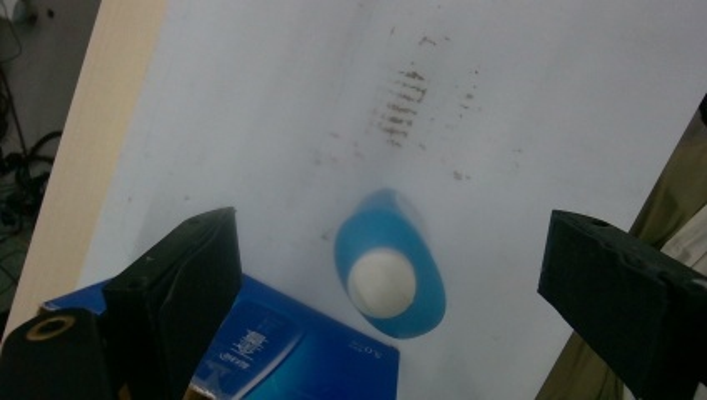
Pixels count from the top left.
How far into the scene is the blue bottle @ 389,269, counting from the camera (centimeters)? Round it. ~17 cm
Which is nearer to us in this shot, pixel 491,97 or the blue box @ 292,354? the blue box @ 292,354
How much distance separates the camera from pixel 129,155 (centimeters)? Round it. ~39 cm
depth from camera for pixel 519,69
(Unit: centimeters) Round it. ~33 cm
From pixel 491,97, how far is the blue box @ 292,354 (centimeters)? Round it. ~29 cm
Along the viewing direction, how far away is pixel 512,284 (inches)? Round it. ~14 in
